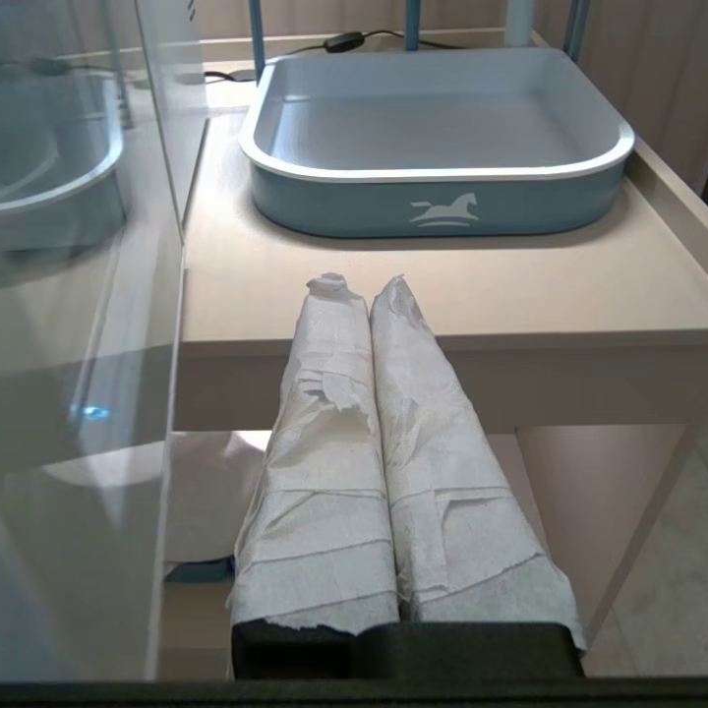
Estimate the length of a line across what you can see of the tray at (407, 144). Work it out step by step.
True span ≈ 33.2 cm
Edge pixels: (244, 151), (633, 136)
Span in the image = √((633 - 244)² + (151 - 136)²) = 389 px
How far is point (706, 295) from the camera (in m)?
0.47
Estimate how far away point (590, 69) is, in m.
1.01
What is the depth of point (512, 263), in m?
0.51
